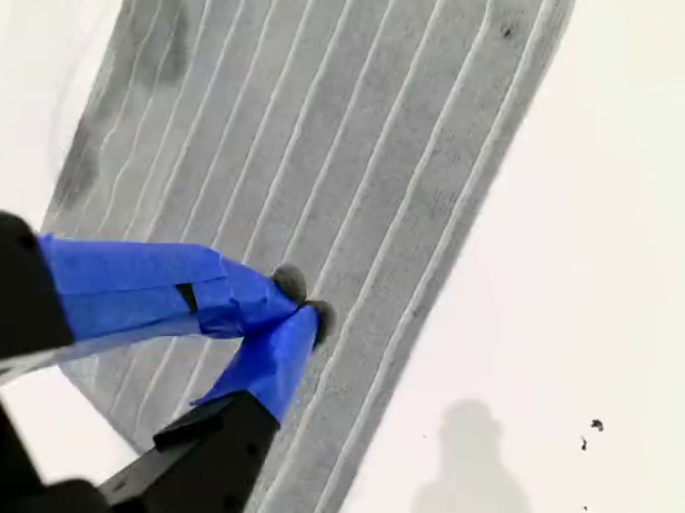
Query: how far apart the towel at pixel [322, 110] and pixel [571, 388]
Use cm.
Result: Approximately 14.7 cm.
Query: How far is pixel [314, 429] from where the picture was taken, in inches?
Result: It's 9.5 in away.
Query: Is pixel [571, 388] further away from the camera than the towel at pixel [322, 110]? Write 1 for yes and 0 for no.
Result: 0
